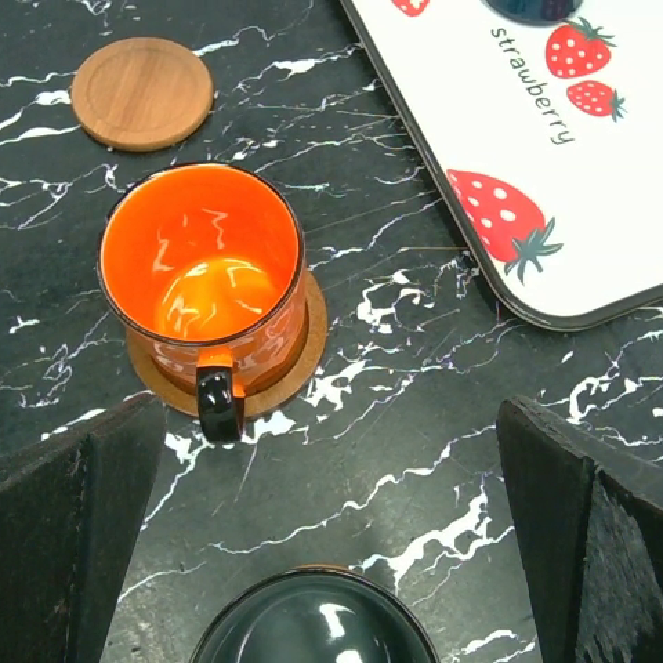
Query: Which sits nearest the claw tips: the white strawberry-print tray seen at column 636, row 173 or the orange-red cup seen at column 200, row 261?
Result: the orange-red cup
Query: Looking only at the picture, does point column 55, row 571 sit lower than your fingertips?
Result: yes
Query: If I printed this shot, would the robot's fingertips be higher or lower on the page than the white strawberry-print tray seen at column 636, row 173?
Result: lower
